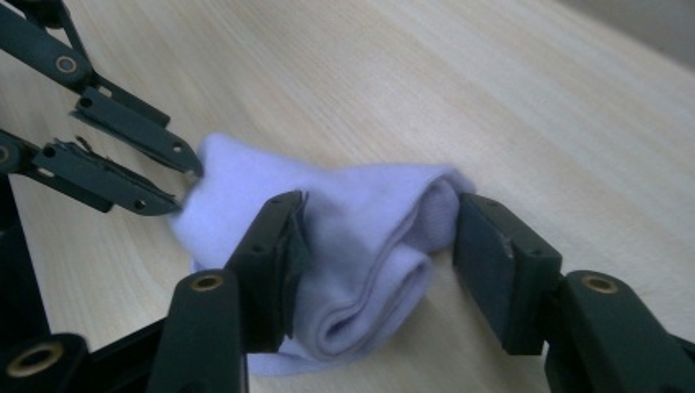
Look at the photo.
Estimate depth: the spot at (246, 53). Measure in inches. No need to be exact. 7 inches
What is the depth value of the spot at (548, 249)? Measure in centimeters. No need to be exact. 7 centimeters
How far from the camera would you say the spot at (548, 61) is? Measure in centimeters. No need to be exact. 12 centimeters
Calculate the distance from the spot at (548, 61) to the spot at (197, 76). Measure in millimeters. 149 millimeters
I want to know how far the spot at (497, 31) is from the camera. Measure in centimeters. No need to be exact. 13 centimeters
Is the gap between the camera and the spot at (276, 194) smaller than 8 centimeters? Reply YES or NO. NO
